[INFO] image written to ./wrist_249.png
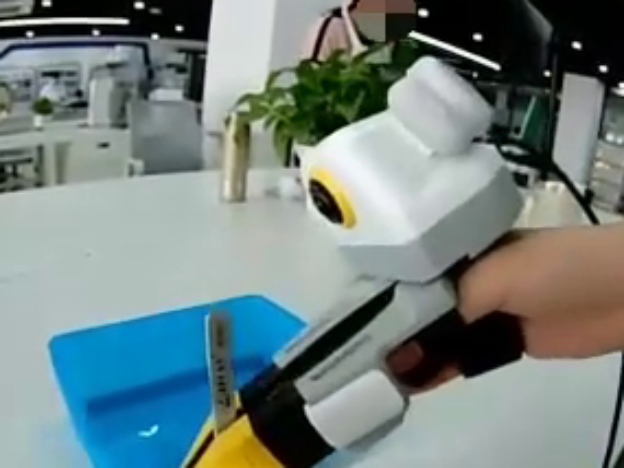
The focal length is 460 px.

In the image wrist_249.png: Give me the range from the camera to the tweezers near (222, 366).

Roughly 16.9 cm.

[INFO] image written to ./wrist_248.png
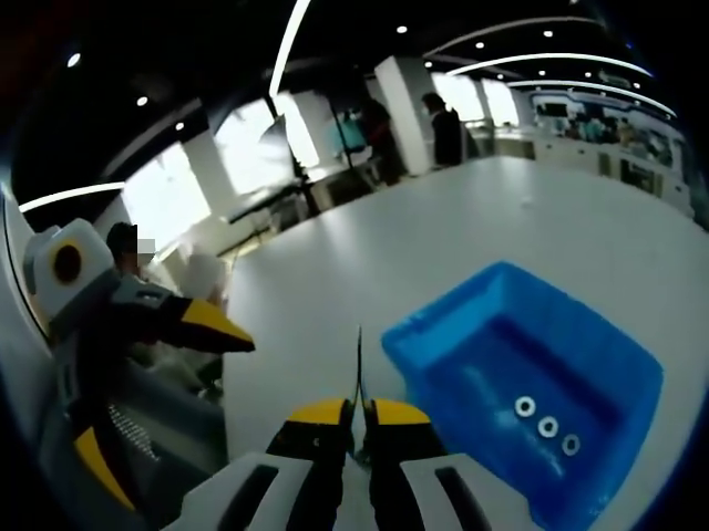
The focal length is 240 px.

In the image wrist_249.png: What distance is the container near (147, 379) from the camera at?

Approximately 30.2 cm.

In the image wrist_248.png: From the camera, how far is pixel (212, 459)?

14.0 cm, roughly.

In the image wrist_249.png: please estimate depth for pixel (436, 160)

Looks like 16.7 cm.

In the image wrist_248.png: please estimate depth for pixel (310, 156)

Pixel (310, 156) sits about 347.2 cm away.

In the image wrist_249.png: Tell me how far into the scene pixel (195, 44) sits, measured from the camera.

About 481.5 cm.

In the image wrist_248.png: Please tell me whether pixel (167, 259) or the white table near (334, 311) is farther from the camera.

Pixel (167, 259) sits farther back.

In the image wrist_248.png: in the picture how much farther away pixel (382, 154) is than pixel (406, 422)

210.6 cm farther.

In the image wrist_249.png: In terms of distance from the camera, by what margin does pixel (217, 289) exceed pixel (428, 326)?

33.5 cm, approximately.

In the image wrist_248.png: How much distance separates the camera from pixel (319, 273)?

About 37.0 cm from the camera.

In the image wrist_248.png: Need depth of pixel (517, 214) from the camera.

Pixel (517, 214) sits about 34.3 cm away.

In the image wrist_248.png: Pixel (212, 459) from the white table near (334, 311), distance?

Roughly 21.8 cm in a straight line.

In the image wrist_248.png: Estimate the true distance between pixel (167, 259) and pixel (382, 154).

About 338.7 cm apart.

